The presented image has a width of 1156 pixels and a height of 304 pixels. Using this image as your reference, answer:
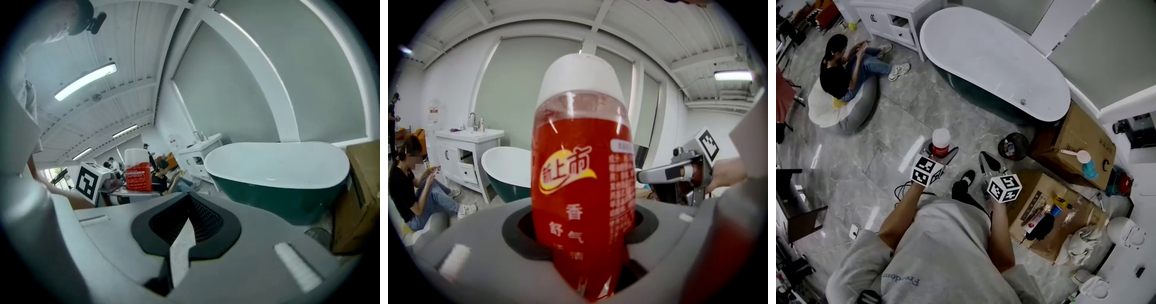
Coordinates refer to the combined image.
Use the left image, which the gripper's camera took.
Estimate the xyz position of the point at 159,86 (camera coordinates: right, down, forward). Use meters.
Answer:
(-0.918, -1.900, 2.314)

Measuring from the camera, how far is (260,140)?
976 mm

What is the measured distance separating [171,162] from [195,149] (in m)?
2.549

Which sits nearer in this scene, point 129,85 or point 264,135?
point 264,135

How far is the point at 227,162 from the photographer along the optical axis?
1.060 metres

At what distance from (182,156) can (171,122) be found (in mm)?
1487

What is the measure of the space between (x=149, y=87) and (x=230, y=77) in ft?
7.854

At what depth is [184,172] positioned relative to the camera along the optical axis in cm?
284.3

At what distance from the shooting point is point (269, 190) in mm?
390

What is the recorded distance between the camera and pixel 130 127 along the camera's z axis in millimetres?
3370

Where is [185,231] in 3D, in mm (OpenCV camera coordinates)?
(-57, 990, 851)

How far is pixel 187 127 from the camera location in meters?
2.114

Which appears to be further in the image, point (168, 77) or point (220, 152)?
point (168, 77)

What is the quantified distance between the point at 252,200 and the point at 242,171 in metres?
0.503

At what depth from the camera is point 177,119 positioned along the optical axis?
7.641ft

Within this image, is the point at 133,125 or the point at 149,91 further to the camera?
the point at 133,125

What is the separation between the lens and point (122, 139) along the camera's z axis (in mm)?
4420
